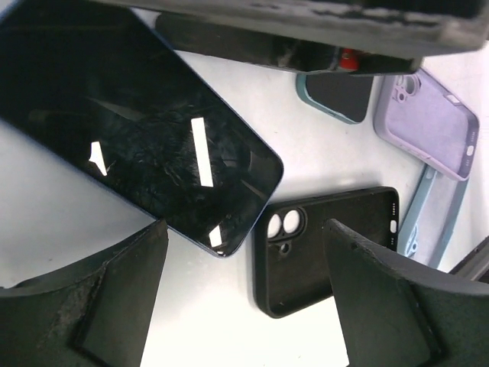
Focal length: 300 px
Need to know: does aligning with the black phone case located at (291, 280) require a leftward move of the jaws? no
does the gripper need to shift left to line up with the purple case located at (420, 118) no
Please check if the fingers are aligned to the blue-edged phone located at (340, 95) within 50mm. no
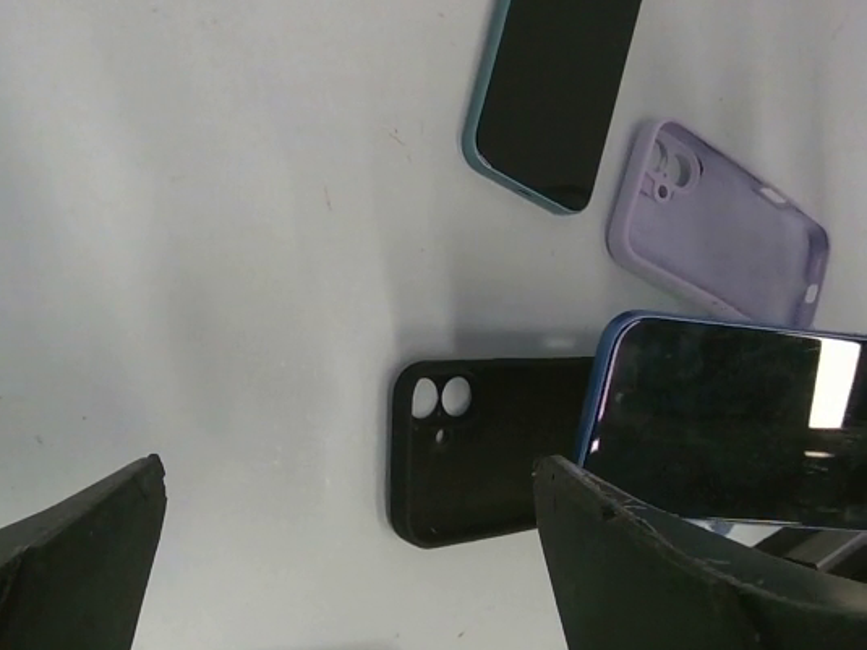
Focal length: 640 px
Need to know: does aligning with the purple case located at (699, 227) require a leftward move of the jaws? no
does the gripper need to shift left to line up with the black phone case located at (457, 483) no
